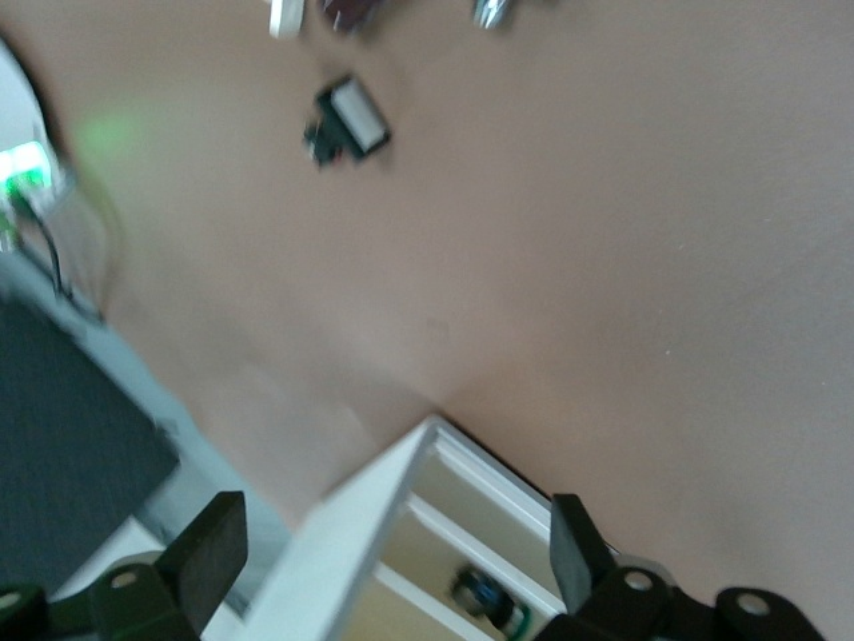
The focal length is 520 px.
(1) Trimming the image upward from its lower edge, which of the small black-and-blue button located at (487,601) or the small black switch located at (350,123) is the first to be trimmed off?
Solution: the small black-and-blue button
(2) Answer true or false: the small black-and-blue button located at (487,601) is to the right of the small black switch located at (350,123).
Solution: true
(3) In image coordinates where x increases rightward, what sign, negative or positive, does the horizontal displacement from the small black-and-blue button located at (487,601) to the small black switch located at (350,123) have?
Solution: negative
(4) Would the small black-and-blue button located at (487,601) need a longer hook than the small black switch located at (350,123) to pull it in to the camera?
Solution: yes
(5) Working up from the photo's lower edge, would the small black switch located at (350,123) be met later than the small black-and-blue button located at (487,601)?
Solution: yes
